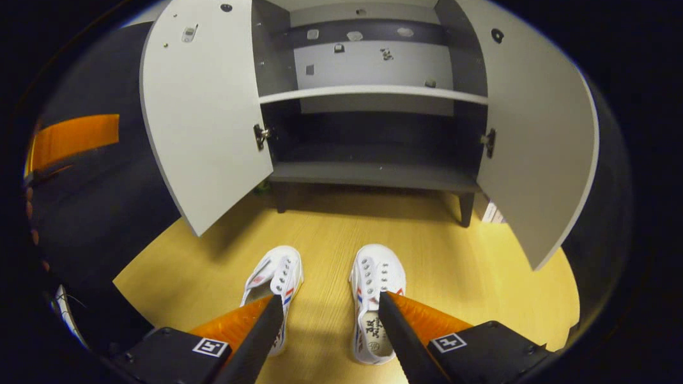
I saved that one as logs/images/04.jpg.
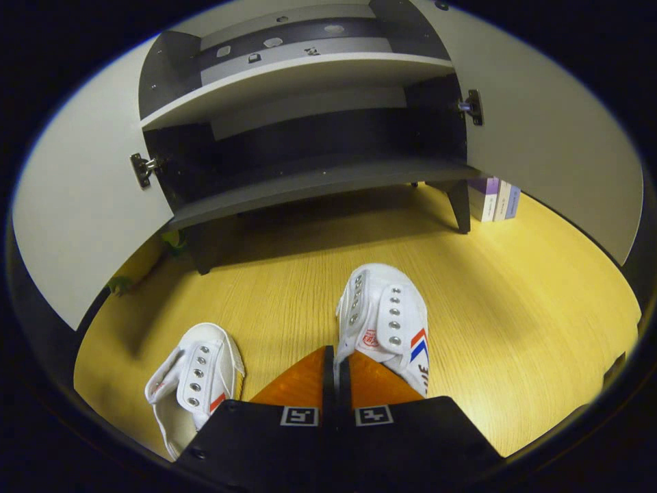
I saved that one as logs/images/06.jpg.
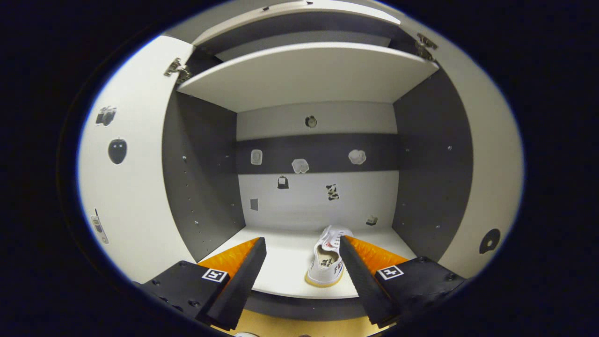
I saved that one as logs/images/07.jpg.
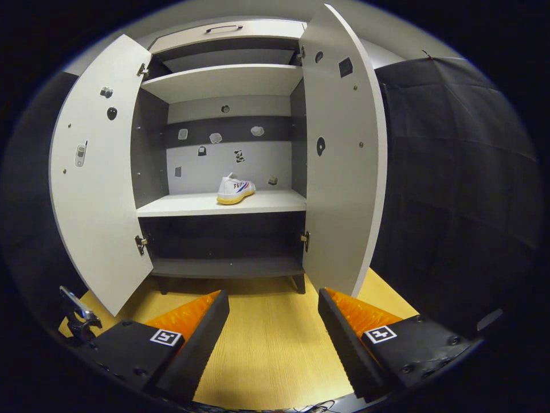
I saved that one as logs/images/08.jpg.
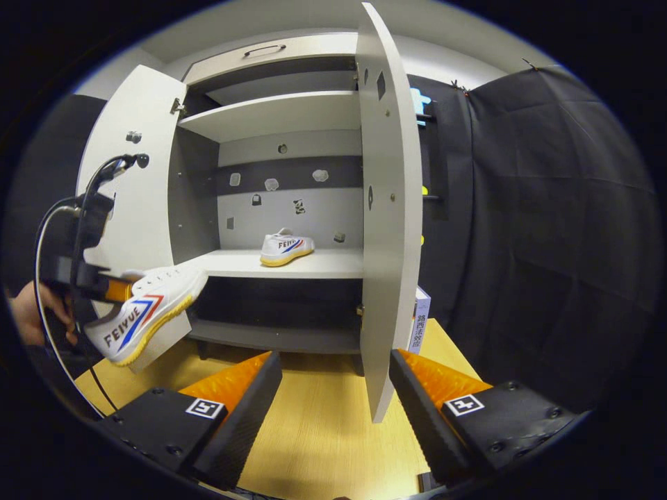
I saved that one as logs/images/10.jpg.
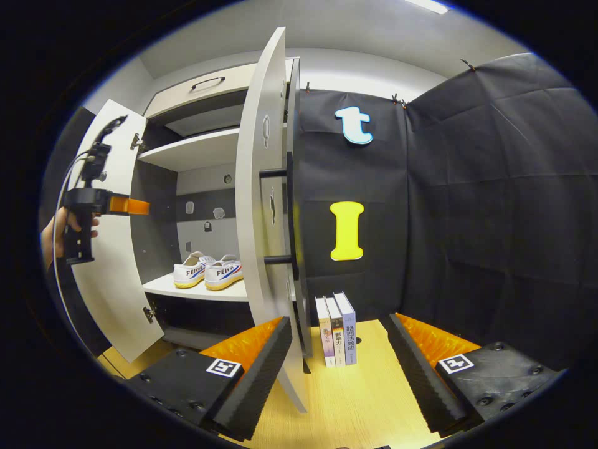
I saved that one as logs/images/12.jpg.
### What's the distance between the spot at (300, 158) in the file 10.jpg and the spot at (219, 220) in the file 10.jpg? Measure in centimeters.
37.0 centimetres

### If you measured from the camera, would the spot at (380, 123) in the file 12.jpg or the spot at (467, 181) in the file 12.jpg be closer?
The spot at (467, 181) in the file 12.jpg

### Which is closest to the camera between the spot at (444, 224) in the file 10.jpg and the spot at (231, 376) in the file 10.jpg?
The spot at (231, 376) in the file 10.jpg

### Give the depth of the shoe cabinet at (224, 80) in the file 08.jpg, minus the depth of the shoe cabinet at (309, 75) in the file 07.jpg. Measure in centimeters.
20.9 centimetres

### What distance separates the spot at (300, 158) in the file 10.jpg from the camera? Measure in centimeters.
65.9 centimetres

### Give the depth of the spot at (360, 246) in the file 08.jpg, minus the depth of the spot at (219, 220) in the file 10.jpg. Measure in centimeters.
-47.9 centimetres

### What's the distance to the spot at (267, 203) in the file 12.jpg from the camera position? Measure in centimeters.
24.3 centimetres

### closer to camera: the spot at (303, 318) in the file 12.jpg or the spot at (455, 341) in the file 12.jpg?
The spot at (455, 341) in the file 12.jpg

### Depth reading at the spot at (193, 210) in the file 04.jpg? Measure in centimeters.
23.9 centimetres

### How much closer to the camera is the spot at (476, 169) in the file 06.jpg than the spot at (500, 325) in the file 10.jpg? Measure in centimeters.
50.2 centimetres

